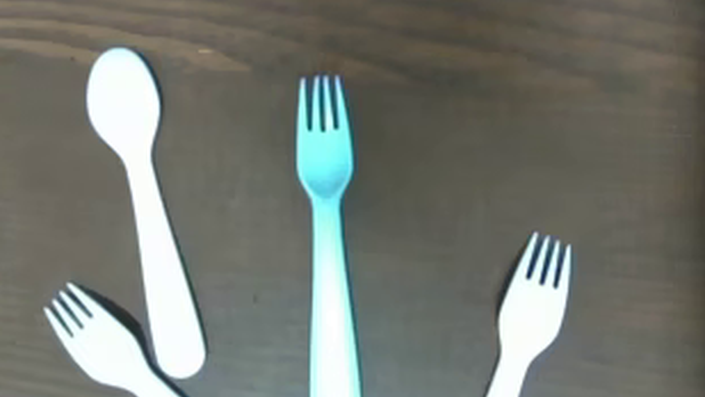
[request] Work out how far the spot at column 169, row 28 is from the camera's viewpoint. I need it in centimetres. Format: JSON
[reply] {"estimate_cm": 36.1}
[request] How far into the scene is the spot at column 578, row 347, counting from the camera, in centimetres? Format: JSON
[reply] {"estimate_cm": 32.8}
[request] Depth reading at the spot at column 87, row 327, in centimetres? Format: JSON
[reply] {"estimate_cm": 32.8}
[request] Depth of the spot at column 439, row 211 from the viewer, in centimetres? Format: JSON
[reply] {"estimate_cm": 34.1}
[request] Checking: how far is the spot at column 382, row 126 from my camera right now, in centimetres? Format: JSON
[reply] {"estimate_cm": 34.9}
